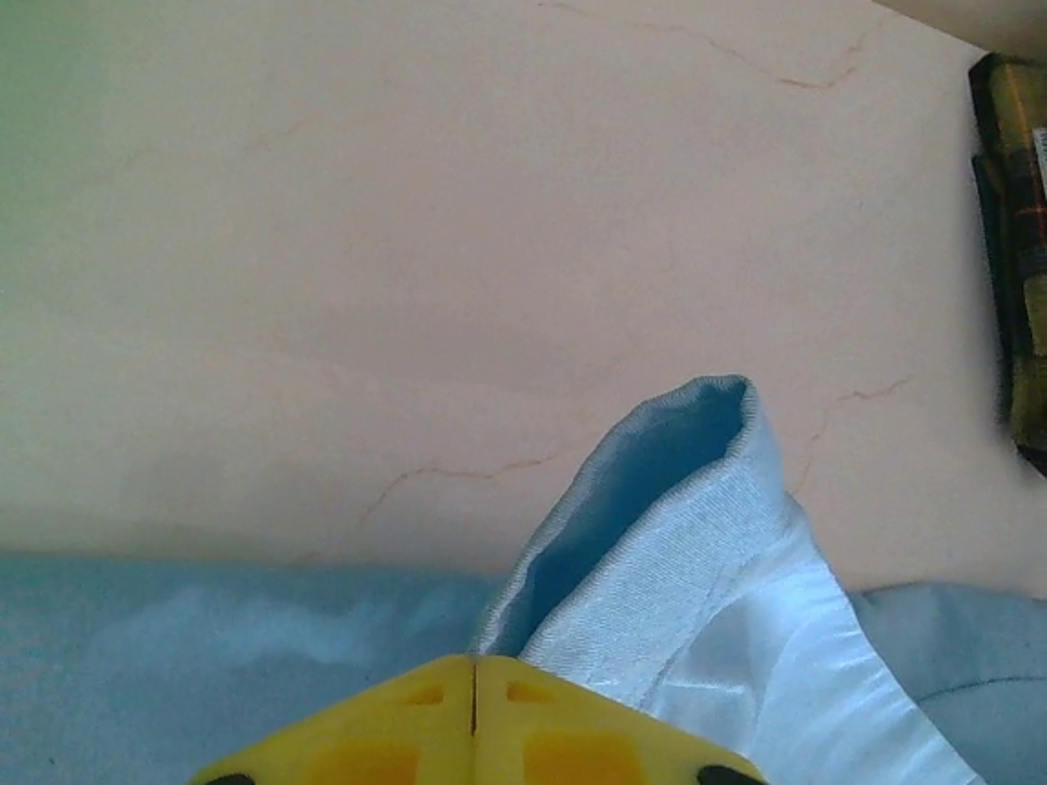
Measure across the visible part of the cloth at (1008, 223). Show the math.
Actual span: about 21.5 cm
Edges: (1008, 57), (1008, 420)
Apparent span = 420 - 57 = 363 px
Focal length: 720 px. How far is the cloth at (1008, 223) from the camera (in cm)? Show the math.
Distance from the camera = focal length * actual span / apparent span = 720 * 21.5 / 363 = 42.6 cm
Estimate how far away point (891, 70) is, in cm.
40.7
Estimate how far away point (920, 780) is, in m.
0.32
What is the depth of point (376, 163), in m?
0.29
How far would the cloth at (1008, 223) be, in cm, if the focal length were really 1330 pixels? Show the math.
Distance from the camera = focal length * actual span / apparent span = 1330 * 21.5 / 363 = 78.8 cm
